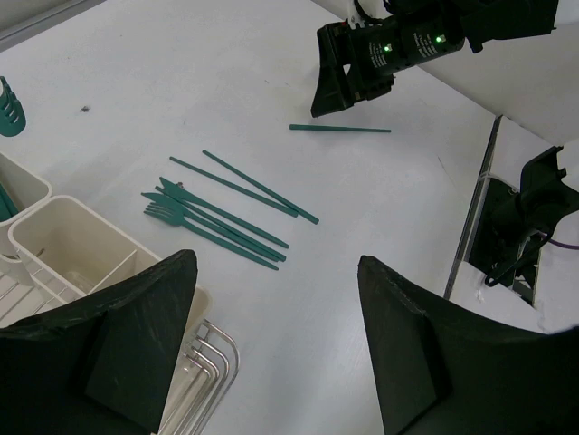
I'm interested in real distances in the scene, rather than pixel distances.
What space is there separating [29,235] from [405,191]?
492mm

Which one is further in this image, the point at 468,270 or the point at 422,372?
the point at 468,270

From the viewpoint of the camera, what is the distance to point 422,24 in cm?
36.7

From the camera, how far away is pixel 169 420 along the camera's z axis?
1.087ft

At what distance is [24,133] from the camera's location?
1.433 feet

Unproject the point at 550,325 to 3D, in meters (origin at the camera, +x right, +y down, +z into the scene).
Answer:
(0.384, 0.154, 0.516)

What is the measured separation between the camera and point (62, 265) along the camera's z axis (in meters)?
0.28

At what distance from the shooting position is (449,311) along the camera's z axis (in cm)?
8.5

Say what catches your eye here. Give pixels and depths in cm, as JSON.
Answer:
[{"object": "open cream container", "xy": [54, 237], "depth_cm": 25.0}]

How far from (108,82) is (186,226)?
0.848 ft

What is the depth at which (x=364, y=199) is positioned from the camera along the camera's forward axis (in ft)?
1.75

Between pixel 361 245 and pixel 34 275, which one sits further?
pixel 361 245

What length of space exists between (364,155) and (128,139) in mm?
353

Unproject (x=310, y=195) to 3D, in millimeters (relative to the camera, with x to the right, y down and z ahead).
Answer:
(30, -36, 511)

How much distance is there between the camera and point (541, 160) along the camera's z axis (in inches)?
18.87

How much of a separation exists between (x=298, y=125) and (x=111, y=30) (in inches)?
13.06

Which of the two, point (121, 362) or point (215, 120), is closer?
point (121, 362)

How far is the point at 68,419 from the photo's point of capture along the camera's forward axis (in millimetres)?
70
